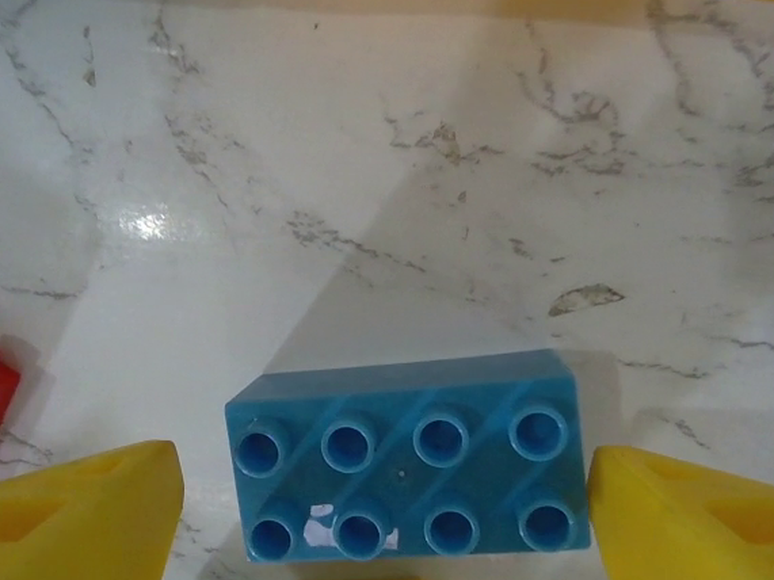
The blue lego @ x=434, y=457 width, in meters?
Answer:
0.034 m.
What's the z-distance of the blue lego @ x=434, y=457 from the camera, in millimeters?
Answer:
90 mm.
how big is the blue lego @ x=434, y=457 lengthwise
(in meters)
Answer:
0.061 m.
